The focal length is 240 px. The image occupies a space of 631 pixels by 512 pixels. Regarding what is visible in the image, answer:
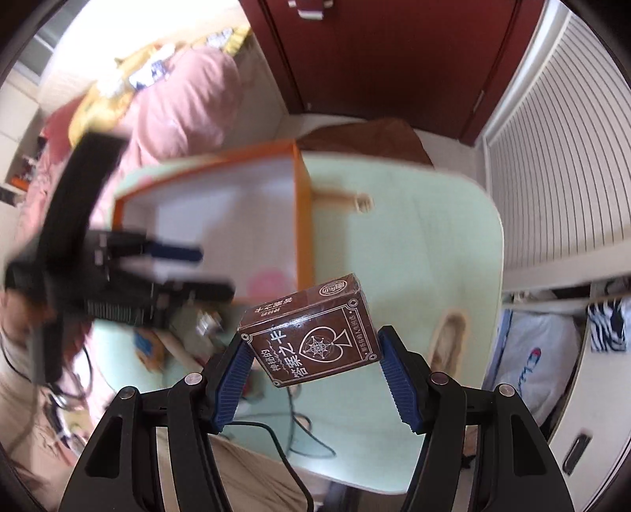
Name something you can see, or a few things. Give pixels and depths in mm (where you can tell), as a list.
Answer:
- pale green table [414, 252]: 231 mm
- orange box [301, 204]: 210 mm
- black cable [275, 442]
- brown card box [310, 335]: 107 mm

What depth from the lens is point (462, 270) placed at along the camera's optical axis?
22.0 centimetres

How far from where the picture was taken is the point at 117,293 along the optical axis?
0.336ft

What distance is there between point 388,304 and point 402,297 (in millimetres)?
15

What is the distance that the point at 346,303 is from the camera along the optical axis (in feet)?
0.33

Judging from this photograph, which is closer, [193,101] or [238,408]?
[238,408]

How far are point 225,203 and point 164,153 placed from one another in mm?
352

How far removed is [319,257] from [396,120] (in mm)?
597

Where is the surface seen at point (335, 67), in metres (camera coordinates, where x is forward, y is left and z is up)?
(0.609, -0.066, 0.675)

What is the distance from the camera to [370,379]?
225 millimetres

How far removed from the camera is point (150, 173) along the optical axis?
305 millimetres

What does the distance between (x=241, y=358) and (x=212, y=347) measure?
0.19 meters

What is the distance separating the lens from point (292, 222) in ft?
0.83

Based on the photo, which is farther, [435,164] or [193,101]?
[435,164]

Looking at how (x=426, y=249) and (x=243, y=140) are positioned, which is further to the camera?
(x=243, y=140)

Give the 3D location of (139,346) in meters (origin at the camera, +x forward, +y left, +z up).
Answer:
(0.249, 0.236, -0.105)

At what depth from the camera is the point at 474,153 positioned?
753 millimetres

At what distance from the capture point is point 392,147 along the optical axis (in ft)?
1.92
